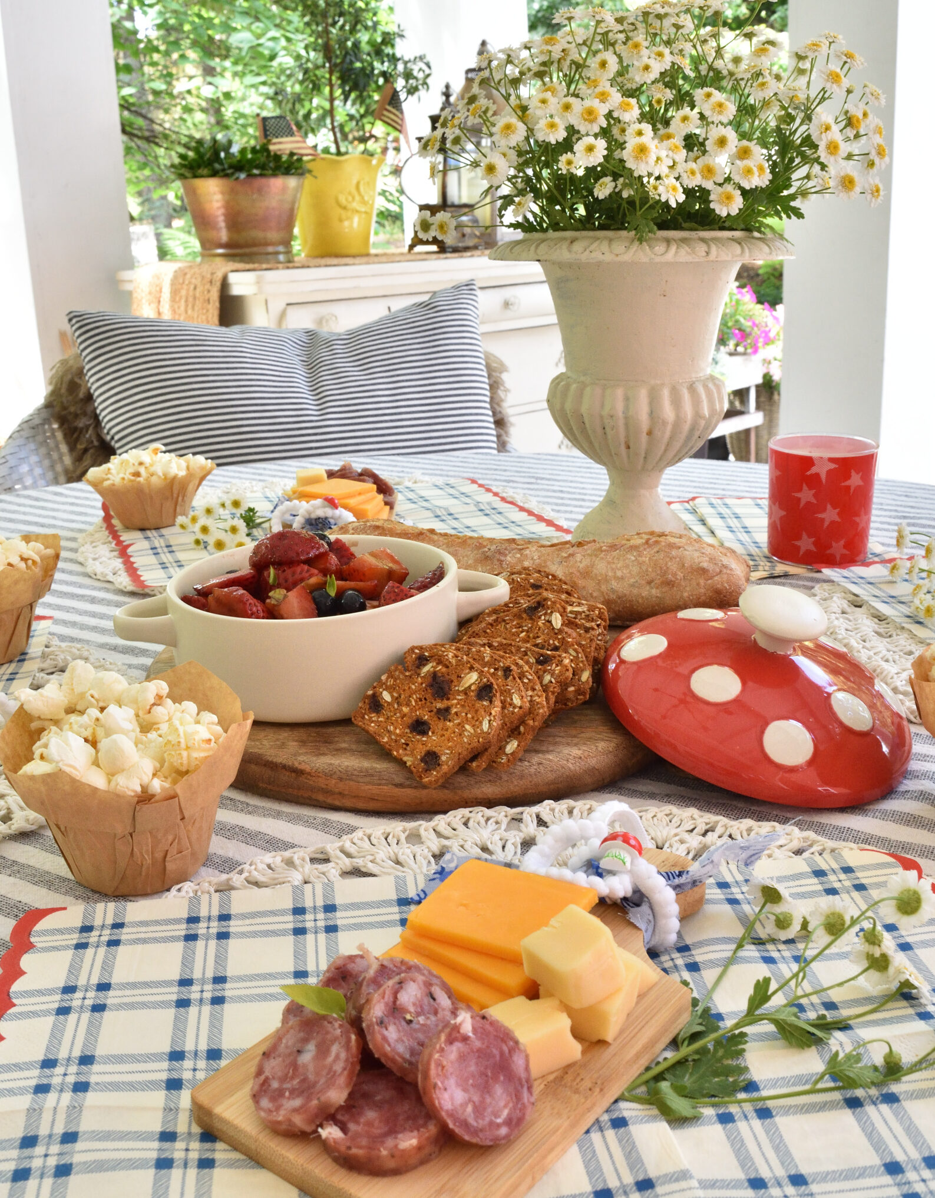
[INFO] the black and white striped pillow at x=291, y=385 z distance from camera (centimeters): 215.7
[INFO] point x=192, y=858 vs the white ceramic urn planter at x=637, y=354 farther: white ceramic urn planter at x=637, y=354
[INFO] the white ceramic bowl with handle at x=308, y=644 depth (from camera) (centimeters): 106.0
